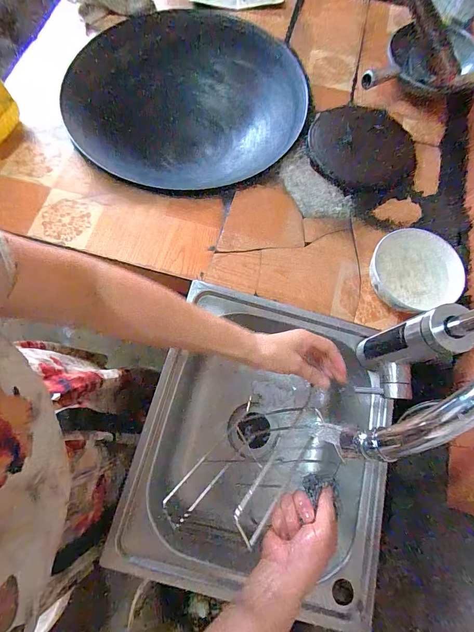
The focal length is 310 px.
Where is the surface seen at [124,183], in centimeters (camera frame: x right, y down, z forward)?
(-22.8, -26.9, 63.3)

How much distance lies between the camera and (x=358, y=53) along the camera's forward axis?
746mm

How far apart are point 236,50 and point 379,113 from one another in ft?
1.368

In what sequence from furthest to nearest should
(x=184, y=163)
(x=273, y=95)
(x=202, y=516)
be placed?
(x=184, y=163)
(x=273, y=95)
(x=202, y=516)

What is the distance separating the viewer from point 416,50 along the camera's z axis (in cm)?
67.5

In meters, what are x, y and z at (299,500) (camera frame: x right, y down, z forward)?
(0.080, 0.234, 0.396)

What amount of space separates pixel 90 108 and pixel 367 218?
0.732 m

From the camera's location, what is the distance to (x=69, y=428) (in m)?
0.379

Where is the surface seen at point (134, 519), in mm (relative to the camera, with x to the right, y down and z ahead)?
(-149, 296, 453)

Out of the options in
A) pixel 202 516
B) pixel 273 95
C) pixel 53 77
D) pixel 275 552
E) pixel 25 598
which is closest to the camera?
pixel 25 598

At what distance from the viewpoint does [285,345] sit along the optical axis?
16.38 inches

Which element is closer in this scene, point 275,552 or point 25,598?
point 25,598

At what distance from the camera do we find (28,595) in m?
0.198

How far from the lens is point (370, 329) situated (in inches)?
21.65

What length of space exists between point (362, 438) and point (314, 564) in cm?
20.0

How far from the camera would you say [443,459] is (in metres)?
0.488

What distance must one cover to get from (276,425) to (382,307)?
315 millimetres

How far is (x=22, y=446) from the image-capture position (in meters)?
0.216

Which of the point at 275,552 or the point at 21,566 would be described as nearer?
the point at 21,566

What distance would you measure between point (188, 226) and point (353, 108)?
0.464 meters

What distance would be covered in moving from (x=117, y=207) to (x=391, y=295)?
54.0cm

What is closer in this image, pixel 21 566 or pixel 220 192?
pixel 21 566

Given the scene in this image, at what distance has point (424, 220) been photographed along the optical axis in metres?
0.628
